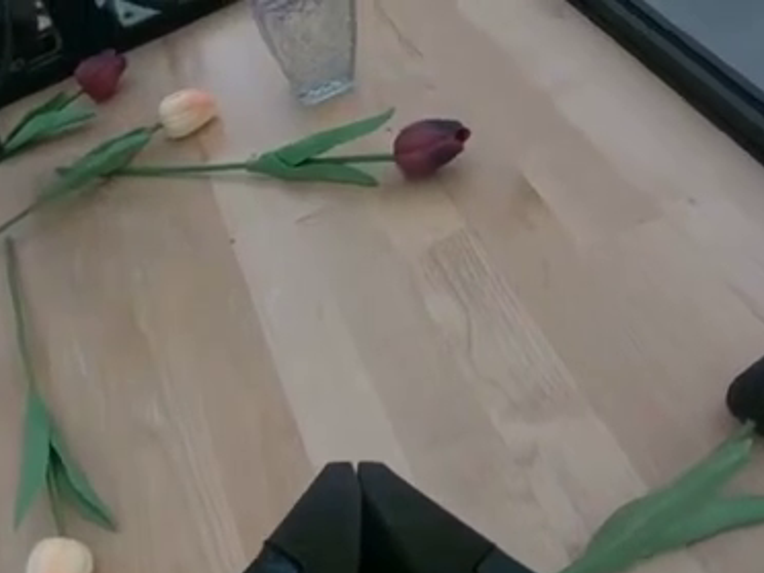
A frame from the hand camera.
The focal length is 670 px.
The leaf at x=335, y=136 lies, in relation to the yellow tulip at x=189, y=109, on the right side of it in the image.
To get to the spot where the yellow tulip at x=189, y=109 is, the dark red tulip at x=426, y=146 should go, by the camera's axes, 0.16 m to the left, 0.06 m up and 0.10 m forward.
